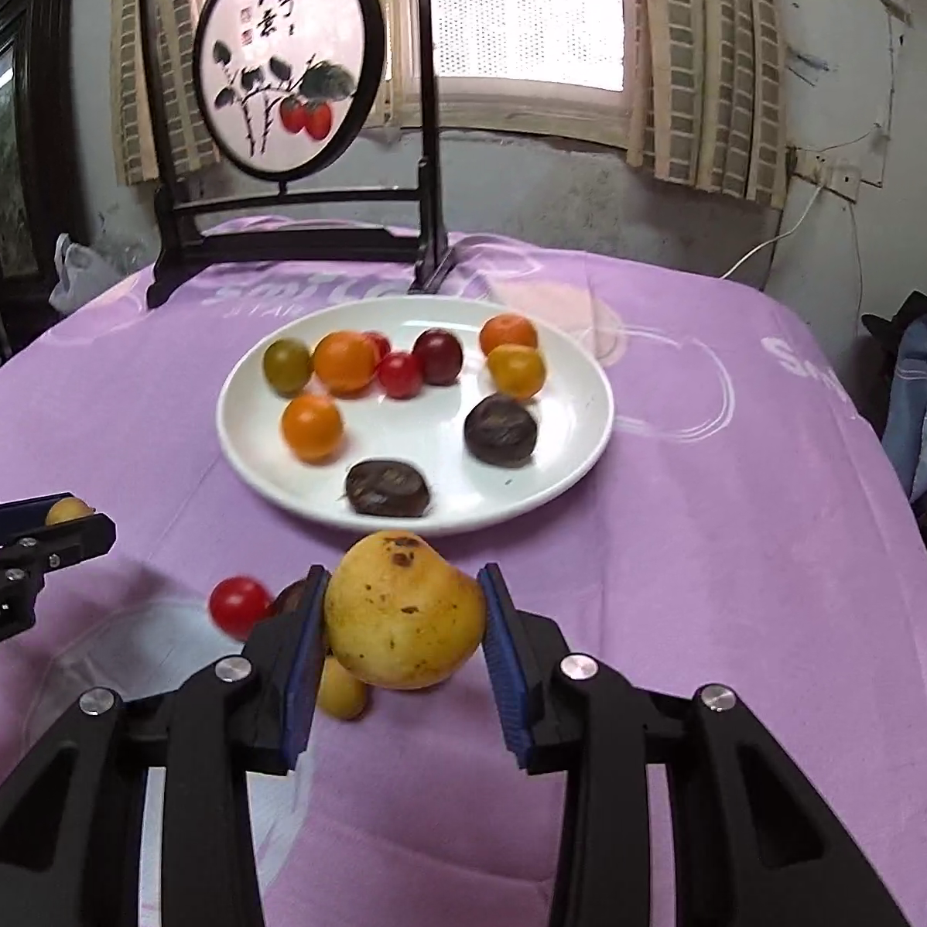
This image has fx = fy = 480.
Taking horizontal pixel position as a number rising toward the right, does the red tomato at <240, 600> score higher than the wrinkled dark fruit at <501, 432>?
a. yes
b. no
b
By the rule that equal-sized things look smaller with distance, which of two equal-sized objects at these positions would seem smallest, the red tomato at <240, 600> or the yellow pear-like fruit at <403, 617>?
a. the red tomato
b. the yellow pear-like fruit
a
Suppose the camera faces due south. Is the red tomato at <240, 600> on the east or west side of the wrinkled dark fruit at <501, 432>?
a. west
b. east
b
Were the photo printed and hung upside down on a wall, which of the wrinkled dark fruit at <501, 432> or the red tomato at <240, 600> would be seen nearer the ceiling?
a. the red tomato
b. the wrinkled dark fruit
a
Suppose the yellow pear-like fruit at <403, 617> were placed in the wrinkled dark fruit at <501, 432>'s spot. Would it appear larger in the camera image than it does now?
a. yes
b. no
b
